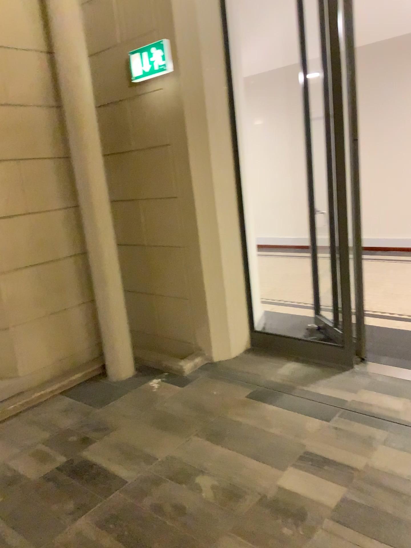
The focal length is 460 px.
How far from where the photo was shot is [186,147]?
3273 millimetres

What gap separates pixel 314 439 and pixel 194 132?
216cm

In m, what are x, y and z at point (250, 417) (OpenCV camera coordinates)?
(0.28, 0.90, 2.74)

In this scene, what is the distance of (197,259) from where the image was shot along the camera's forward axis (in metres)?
3.45

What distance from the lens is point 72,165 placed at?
340 centimetres

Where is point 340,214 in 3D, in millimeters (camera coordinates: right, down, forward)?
(916, -363, 3074)

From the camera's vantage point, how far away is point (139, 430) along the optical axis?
272 cm

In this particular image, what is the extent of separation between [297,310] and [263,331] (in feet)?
3.41

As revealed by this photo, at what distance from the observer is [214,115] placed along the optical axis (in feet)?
11.0

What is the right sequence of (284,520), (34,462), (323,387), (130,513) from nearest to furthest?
(284,520)
(130,513)
(34,462)
(323,387)

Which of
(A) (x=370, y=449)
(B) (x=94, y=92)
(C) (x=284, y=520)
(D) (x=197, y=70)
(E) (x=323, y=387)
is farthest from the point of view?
(B) (x=94, y=92)

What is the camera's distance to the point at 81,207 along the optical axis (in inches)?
130

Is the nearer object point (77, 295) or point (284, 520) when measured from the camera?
point (284, 520)

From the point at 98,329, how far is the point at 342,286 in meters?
1.98

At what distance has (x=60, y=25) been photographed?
299 cm

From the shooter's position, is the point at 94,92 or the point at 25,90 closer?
the point at 25,90

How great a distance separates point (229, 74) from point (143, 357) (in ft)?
7.77

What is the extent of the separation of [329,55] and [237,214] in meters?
1.30

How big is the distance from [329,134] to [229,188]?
847mm

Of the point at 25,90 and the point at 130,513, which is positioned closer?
the point at 130,513

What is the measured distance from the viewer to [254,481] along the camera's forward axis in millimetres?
2174

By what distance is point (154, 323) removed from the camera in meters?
3.95

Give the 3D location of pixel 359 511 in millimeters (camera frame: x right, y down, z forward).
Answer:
(653, 1025, 1919)
